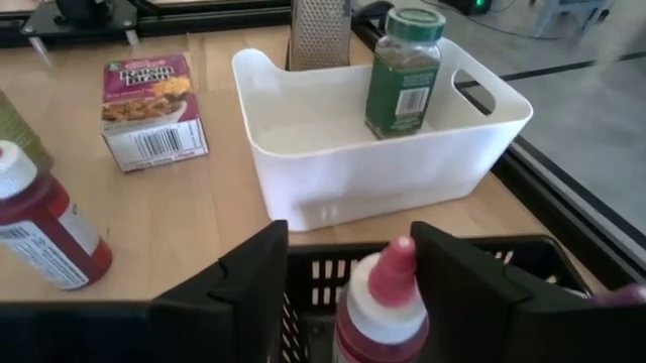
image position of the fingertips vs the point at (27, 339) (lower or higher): higher
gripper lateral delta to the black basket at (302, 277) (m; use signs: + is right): -0.021
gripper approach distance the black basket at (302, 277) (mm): 51
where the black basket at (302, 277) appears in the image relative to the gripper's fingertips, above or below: below
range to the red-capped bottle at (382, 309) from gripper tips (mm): 25
